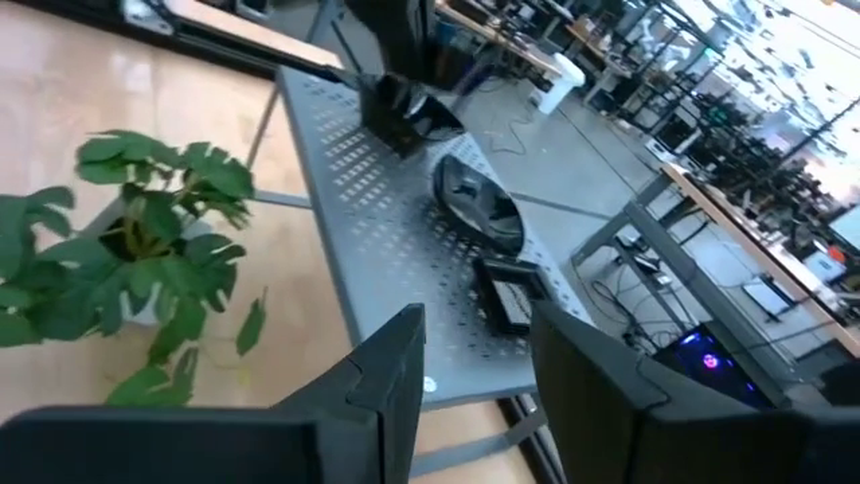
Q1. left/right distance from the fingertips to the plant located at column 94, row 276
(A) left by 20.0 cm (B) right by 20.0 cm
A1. A

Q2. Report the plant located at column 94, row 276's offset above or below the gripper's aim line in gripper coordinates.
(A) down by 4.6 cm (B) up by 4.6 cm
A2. A

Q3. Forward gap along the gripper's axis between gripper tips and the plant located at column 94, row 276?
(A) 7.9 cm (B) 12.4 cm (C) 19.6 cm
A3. B

